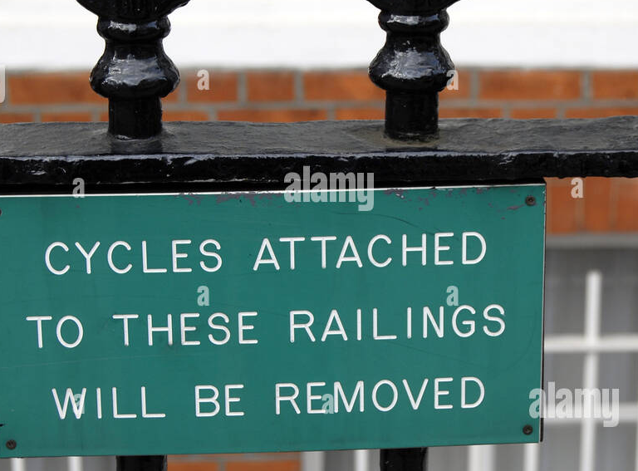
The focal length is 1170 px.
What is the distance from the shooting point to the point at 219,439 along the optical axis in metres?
1.16

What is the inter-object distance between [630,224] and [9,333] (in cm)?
210

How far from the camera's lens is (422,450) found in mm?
1206

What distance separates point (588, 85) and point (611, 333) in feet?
3.03

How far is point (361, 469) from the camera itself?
350 centimetres

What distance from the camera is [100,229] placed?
1.11 m

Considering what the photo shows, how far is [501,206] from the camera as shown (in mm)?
1122

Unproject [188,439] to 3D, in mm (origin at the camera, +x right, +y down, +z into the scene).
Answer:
(-130, 203, 1166)

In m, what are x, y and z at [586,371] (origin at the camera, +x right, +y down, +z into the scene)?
(0.78, 0.40, 3.39)

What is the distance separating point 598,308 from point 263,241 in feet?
7.92

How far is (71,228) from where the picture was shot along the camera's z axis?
111cm

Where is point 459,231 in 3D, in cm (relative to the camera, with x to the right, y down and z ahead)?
(14, 0, 112)

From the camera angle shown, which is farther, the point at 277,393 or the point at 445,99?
the point at 445,99

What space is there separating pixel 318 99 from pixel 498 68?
0.45 metres

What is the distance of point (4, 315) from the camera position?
3.66 feet

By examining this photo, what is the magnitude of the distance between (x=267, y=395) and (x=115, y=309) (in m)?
0.17

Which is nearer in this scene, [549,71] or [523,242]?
[523,242]

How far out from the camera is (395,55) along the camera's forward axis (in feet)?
3.67

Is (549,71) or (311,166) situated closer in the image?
(311,166)

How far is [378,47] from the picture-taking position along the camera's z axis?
2.87 metres

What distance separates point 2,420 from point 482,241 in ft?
1.63
